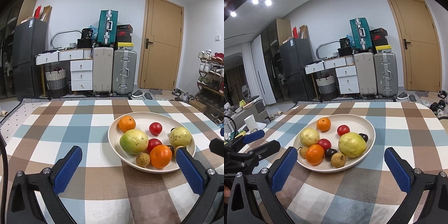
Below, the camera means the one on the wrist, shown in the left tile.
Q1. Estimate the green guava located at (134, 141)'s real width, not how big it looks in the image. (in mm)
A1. The green guava located at (134, 141): about 49 mm.

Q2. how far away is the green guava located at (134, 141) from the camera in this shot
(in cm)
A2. That's 18.5 cm.

